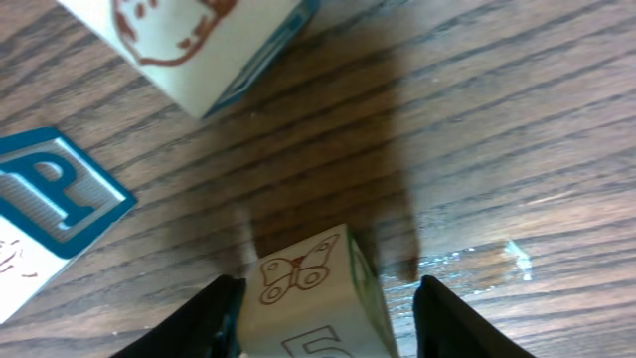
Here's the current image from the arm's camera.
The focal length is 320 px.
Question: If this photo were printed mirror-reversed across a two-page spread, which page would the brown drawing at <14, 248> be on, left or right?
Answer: right

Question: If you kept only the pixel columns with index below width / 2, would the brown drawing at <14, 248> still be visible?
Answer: yes

